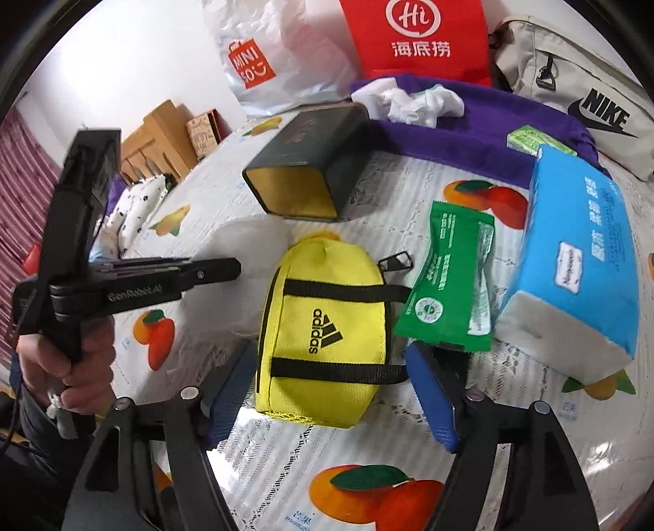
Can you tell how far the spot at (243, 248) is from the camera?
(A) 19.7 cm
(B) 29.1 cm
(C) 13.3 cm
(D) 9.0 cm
A
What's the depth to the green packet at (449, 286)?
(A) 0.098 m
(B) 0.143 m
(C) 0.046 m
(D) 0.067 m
B
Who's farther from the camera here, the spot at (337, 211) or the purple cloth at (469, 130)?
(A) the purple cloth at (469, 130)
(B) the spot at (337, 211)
A
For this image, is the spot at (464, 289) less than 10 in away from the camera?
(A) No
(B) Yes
B
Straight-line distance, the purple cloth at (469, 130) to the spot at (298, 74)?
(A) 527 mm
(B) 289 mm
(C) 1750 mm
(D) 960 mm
B
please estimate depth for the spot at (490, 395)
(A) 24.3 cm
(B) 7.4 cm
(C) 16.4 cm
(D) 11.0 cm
D
